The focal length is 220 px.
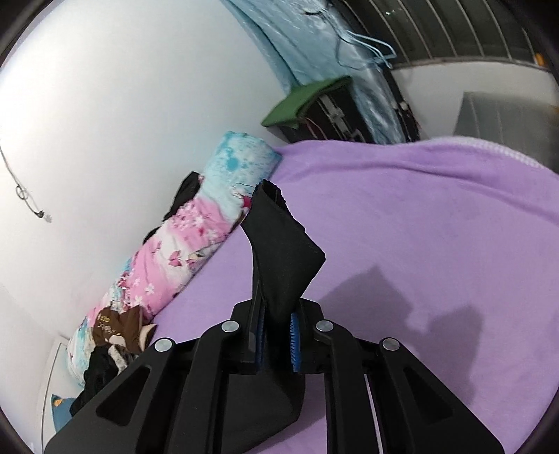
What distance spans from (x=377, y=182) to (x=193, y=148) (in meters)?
0.950

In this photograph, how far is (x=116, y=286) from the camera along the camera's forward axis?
2.907 feet

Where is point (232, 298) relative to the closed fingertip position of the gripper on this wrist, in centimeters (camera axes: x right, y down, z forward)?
(-10.9, 12.7, 39.1)

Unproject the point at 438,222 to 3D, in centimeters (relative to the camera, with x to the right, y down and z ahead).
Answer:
(23.7, -1.5, 24.4)

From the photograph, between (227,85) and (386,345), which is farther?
(227,85)

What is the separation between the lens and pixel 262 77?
3.249 feet

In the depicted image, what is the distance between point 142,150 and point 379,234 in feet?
3.668

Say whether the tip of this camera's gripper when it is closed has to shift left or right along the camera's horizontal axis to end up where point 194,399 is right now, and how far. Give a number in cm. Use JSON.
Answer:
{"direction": "left", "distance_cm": 2.3}

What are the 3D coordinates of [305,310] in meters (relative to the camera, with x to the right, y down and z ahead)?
(0.014, 0.035, 0.093)

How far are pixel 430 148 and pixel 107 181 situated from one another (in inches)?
51.86

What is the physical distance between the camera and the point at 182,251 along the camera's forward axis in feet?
2.403

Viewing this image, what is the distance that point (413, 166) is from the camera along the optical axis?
324 millimetres

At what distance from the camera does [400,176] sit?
0.339 metres

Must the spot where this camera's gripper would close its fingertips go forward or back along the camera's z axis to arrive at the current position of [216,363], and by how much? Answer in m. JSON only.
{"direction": "back", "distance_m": 0.071}

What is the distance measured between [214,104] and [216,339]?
1.185 m

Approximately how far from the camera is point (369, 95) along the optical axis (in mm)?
709

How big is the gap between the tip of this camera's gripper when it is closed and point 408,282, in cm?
21.3

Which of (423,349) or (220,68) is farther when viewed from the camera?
(220,68)

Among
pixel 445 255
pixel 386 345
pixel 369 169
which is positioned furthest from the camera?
pixel 369 169

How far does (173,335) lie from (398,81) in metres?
1.285

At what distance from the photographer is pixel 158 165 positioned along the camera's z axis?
96.1 centimetres

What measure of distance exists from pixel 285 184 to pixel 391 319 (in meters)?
0.517

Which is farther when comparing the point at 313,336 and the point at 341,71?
the point at 341,71

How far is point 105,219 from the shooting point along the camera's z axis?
918 millimetres

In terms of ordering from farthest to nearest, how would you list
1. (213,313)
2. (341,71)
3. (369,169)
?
1. (341,71)
2. (213,313)
3. (369,169)

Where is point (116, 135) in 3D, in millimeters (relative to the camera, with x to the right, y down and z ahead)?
(-822, -511, 807)

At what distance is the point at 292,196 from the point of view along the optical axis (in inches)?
23.38
